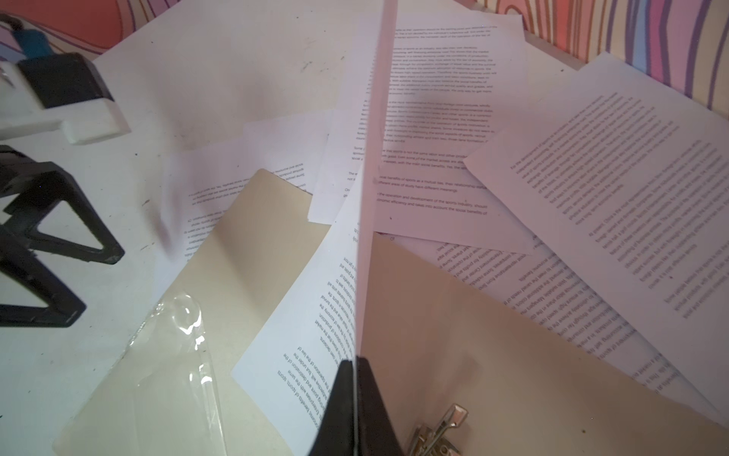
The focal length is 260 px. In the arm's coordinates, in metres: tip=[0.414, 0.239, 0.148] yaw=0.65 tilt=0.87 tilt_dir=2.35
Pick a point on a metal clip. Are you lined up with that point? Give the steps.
Metal clip: at (437, 435)
Spot straight below the gripper: (372, 354)
Offset right in the image ≈ 0.047 m
Offset up in the image ≈ -0.051 m
Image right, in the arm's axes = (cos(yaw), sin(yaw)) = (cos(0.65), sin(0.65)) = (0.796, 0.605)
Image up, in the arm's axes = (-sin(yaw), cos(yaw)) = (-0.605, 0.796)
Move = offset right * image right + offset up * image up = 0.047 * (0.796, 0.605) + (-0.051) * (-0.605, 0.796) = (0.068, -0.012) m
Goal = tip + move = (0.414, 0.239) + (0.068, -0.012) = (0.482, 0.227) m
Length of the move = sqrt(0.068^2 + (-0.012)^2) = 0.069 m
Lined up (within 0.02 m)? 0.069 >= 0.02, so no
